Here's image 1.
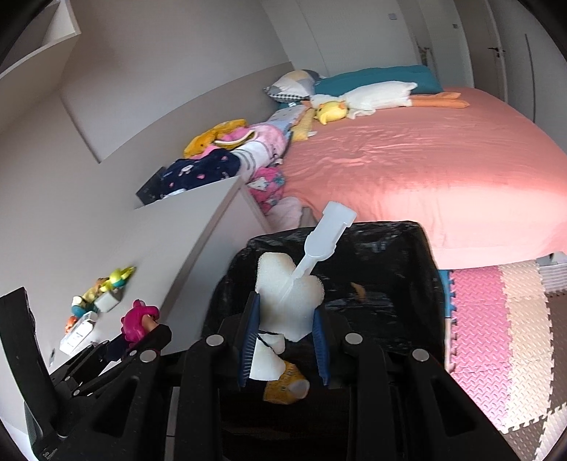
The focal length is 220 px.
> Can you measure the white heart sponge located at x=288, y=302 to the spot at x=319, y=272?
Around 30.8 cm.
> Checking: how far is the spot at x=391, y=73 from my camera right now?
Around 123.1 cm.
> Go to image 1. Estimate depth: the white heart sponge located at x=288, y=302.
Around 11.9 cm.
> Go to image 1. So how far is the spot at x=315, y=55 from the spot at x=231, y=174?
Around 246.9 cm.
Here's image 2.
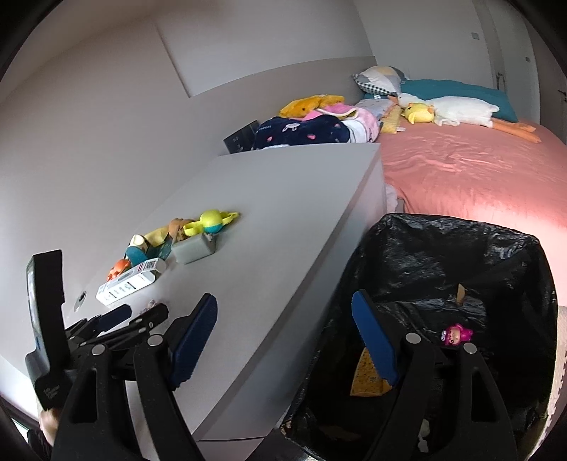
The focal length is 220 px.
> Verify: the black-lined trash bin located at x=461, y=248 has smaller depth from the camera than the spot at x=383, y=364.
No.
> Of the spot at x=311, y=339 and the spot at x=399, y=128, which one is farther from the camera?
The spot at x=399, y=128.
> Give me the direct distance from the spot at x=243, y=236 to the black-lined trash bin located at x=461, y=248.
Around 34.3 cm.
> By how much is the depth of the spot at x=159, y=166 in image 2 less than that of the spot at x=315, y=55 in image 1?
157.6 cm.
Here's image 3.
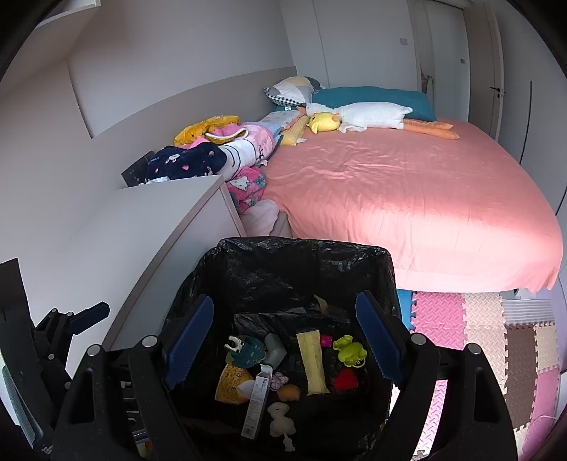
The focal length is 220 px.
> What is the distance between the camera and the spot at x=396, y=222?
Around 68.9 cm.
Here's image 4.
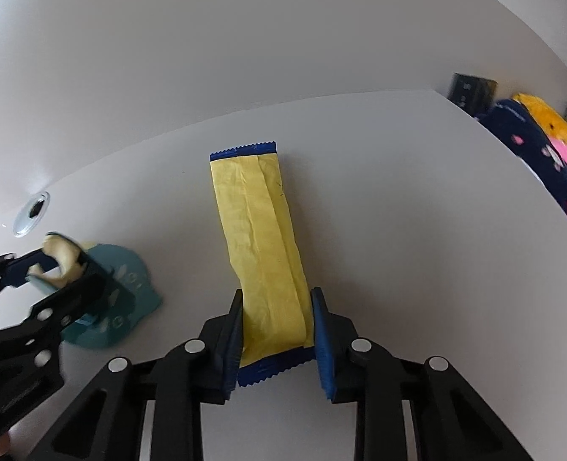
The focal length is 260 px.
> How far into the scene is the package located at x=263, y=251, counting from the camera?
Around 11.8 cm.
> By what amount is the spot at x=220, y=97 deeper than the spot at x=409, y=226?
Around 7.7 cm.
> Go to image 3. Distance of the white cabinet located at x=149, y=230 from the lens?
Around 33.4 cm.
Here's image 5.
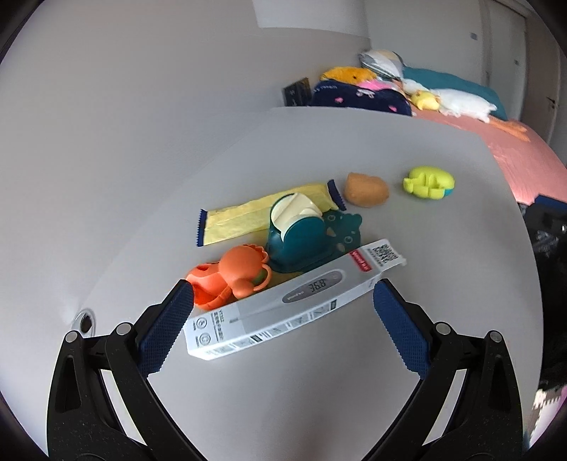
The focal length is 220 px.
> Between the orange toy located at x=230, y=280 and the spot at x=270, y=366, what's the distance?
Around 6.8 cm.
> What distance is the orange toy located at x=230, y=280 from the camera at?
Around 15.0 cm.
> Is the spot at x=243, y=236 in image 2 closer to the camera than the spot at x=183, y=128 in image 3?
Yes.
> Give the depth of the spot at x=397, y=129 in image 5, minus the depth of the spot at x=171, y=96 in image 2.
-12.9 cm.
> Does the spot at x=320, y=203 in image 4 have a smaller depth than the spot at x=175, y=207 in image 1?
Yes.
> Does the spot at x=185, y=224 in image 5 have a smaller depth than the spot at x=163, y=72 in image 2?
Yes.
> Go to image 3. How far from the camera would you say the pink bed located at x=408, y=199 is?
Around 69.5 cm.
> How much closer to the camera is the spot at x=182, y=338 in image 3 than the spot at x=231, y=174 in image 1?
57.7 cm.
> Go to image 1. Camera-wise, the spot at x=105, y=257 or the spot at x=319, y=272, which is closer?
The spot at x=319, y=272.
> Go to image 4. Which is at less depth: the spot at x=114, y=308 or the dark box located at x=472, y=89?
The spot at x=114, y=308.
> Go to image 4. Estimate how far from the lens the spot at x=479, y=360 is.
Around 10.9 cm.
